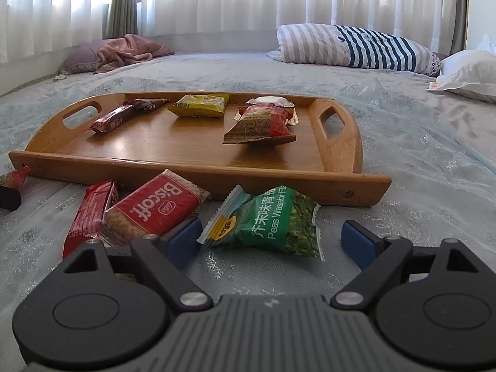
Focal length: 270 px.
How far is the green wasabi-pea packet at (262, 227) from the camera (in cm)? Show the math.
Real span: about 3.1 cm
Opposite edges: (260, 247), (267, 191)
Span in the image = sqrt((267 - 260)^2 + (247 - 191)^2) = 56 px
Depth = focal length * real span / span in the image = 270 * 3.1 / 56 = 14.9 cm
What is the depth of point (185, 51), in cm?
163.5
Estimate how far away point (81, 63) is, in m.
1.02
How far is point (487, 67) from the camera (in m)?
0.69
